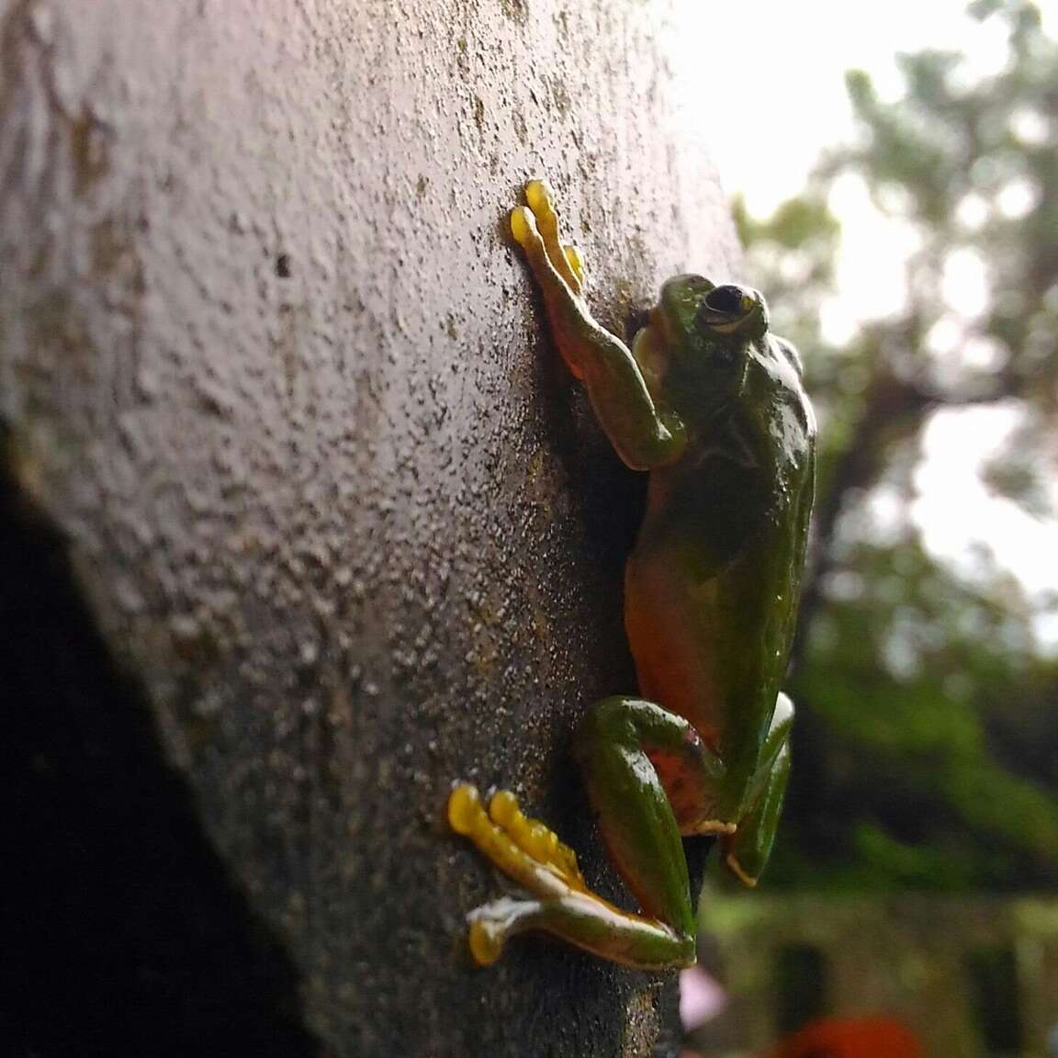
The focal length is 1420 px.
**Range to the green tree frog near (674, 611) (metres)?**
0.110 m

